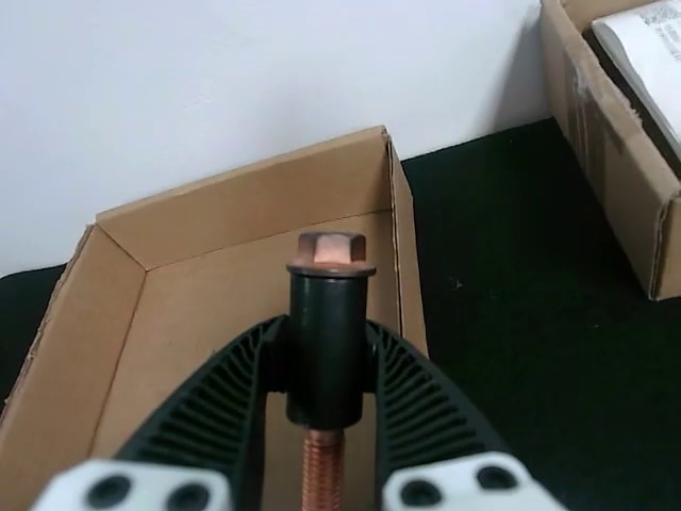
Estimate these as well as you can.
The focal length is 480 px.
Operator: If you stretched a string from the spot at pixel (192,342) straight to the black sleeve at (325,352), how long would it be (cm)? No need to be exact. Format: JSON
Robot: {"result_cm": 12}
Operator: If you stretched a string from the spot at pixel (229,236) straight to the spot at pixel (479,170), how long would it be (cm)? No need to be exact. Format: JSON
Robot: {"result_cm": 13}
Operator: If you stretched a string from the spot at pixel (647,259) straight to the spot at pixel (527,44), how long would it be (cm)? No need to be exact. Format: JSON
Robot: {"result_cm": 11}
